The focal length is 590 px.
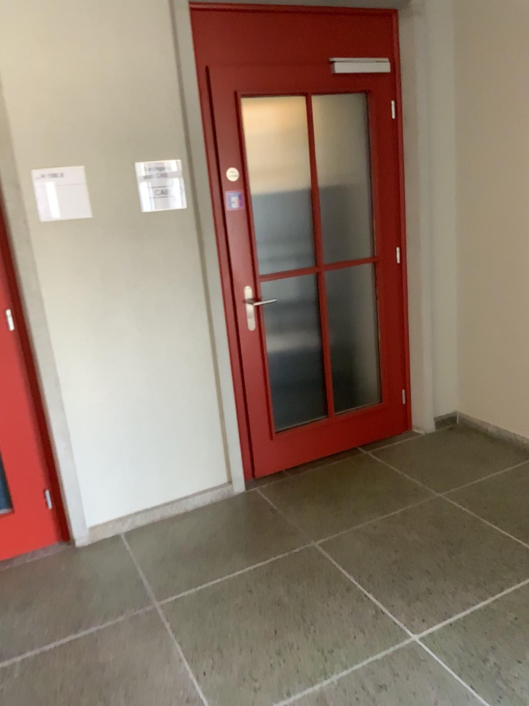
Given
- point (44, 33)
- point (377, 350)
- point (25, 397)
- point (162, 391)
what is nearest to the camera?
point (44, 33)

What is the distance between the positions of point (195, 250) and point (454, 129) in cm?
168

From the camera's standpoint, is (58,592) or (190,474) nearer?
(58,592)

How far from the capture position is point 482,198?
10.7 ft

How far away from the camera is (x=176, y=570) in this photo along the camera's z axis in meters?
2.53

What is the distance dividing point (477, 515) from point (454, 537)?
0.22 metres

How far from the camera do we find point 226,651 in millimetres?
2061

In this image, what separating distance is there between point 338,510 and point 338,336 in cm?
131

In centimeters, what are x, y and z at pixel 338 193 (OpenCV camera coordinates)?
(46, -92, 356)

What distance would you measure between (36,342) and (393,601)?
1.82 metres

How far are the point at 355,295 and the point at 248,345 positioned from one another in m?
1.03

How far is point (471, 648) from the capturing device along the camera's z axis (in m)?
1.97

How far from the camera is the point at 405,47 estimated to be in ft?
10.2

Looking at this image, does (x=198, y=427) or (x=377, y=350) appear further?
(x=377, y=350)

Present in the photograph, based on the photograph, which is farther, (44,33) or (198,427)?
(198,427)

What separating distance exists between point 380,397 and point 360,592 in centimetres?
154

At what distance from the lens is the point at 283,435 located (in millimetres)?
3330

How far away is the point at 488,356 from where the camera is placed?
11.4ft

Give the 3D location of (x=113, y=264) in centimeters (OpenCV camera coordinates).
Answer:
(-68, -36, 268)

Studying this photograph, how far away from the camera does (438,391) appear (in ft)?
12.1

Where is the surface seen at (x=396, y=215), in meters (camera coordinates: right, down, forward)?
(0.76, -0.74, 3.35)

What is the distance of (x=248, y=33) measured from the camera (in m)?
2.83

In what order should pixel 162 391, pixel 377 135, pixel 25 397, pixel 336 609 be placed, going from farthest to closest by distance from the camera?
pixel 377 135 → pixel 162 391 → pixel 25 397 → pixel 336 609
